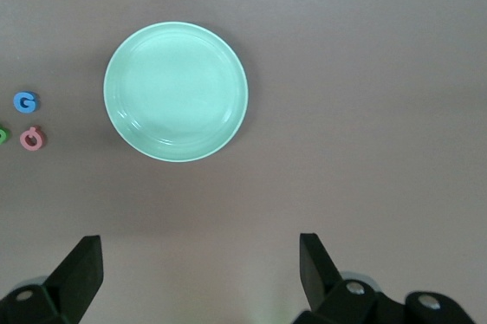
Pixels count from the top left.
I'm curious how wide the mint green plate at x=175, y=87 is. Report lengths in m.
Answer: 0.197 meters
